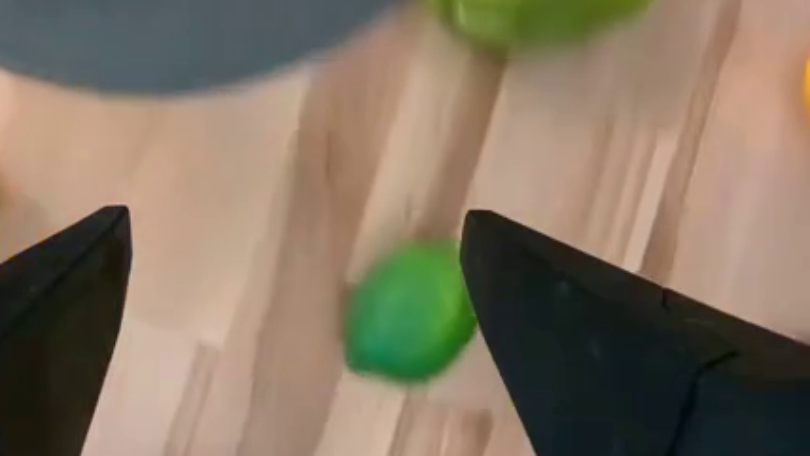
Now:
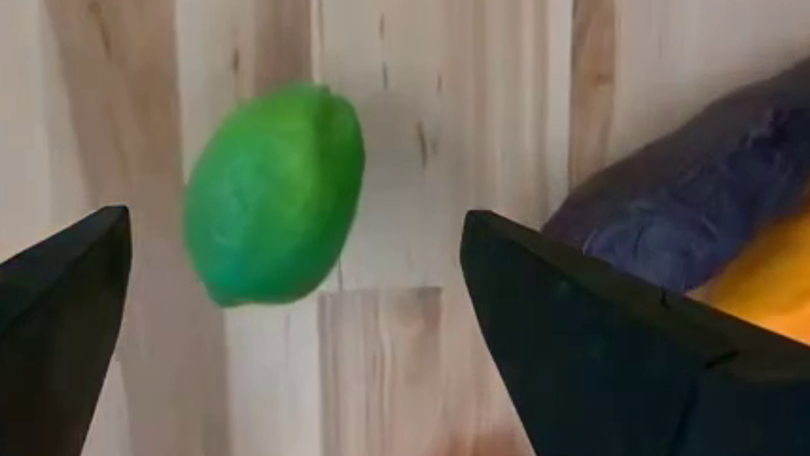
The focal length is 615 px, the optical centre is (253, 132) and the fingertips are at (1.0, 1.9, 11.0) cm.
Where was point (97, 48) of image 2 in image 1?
[321, 172]
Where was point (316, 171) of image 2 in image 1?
[462, 308]
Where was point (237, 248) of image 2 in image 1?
[388, 336]
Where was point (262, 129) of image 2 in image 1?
[433, 268]
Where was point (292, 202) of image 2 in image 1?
[439, 320]
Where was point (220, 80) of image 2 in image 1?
[394, 220]
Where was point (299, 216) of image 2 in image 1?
[439, 331]
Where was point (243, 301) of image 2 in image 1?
[374, 370]
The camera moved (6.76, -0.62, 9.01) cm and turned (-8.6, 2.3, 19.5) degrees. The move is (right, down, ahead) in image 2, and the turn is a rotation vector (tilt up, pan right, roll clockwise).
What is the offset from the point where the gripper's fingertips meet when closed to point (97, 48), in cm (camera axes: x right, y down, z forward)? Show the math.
Match in image 1: (321, 172)
Lens distortion: small
Without the rotation = (321, 172) rotated by (8.6, -2.3, -19.5) degrees = (291, 60)
Shift in x = 291 - 97 = 194 px
Pixels from centre = 291 - 253 = 38 px
Depth = (focal length × move right - pixels from centre × move ahead) / shift = (615 × 6.76 - 38 × 9.01) / 194 = (4157.4 - 342.38) / 194 = 3815.02 / 194 = 19.7 cm
Right of the camera = (x - centre x) × depth / focal length = (97 - 253) × 19.7 / 615 = -5.0 cm
Down from the camera = (y - centre y) × depth / focal length = (48 - 132) × 19.7 / 615 = -2.7 cm
From the fingertips = (right, down, depth) - fingertips = (-5.0, -2.7, 19.7) - (1.0, 1.9, 11.0) = (-6.0, -4.6, 8.7) cm
Between the fingers? no
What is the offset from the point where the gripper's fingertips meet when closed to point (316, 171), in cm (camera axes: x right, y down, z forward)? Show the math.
Match in image 1: (462, 308)
Lens distortion: small
Without the rotation = (462, 308) rotated by (8.6, -2.3, -19.5) degrees = (461, 140)
Shift in x = 461 - 316 = 145 px
Pixels from centre = 461 - 253 = 208 px
Depth = (focal length × move right - pixels from centre × move ahead) / shift = (615 × 6.76 - 208 × 9.01) / 145 = (4157.4 - 1874.08) / 145 = 2283.32 / 145 = 15.7 cm
Right of the camera = (x - centre x) × depth / focal length = (316 - 253) × 15.7 / 615 = 1.6 cm
Down from the camera = (y - centre y) × depth / focal length = (171 - 132) × 15.7 / 615 = 1.0 cm
From the fingertips = (right, down, depth) - fingertips = (1.6, 1.0, 15.7) - (1.0, 1.9, 11.0) = (0.6, -0.9, 4.7) cm
Between the fingers? no
